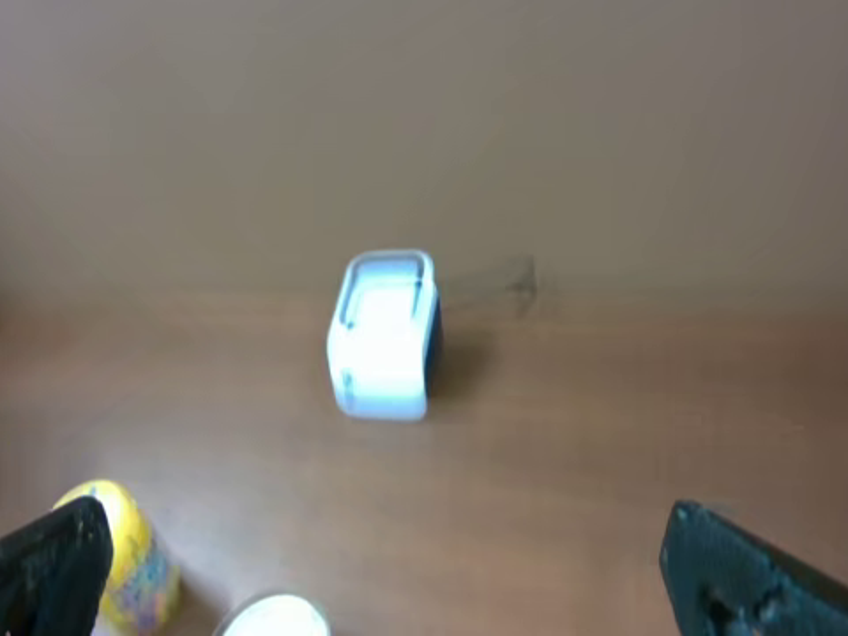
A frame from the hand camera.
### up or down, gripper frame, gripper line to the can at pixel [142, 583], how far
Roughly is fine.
236 millimeters down

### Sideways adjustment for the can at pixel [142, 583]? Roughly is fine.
158 millimeters to the left

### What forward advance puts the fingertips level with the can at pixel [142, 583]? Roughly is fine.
187 millimeters

